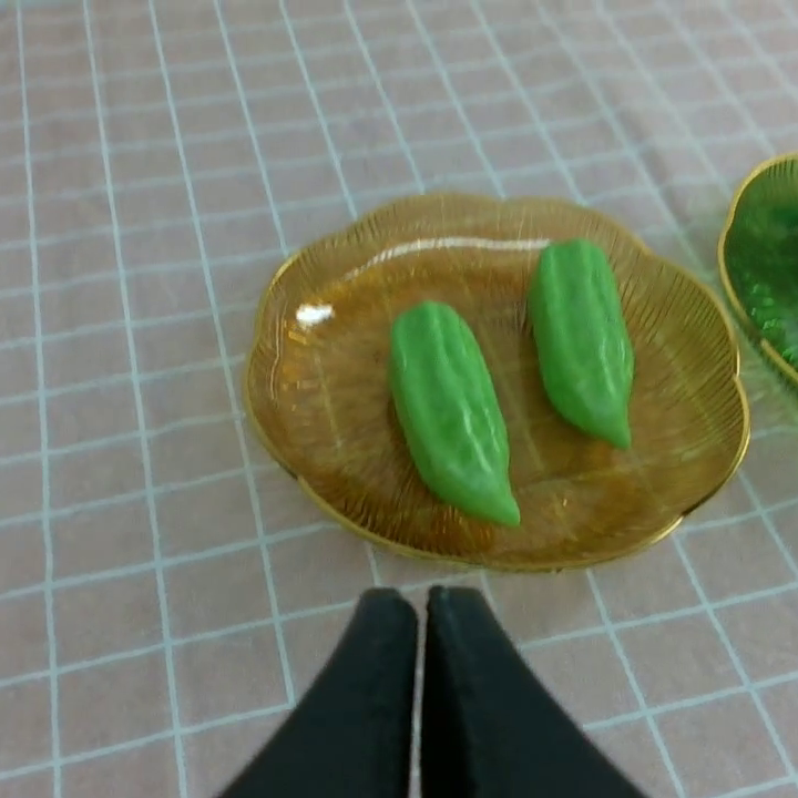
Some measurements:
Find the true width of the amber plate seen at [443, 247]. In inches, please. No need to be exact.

10 in

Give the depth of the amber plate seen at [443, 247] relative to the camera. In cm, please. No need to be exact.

55 cm

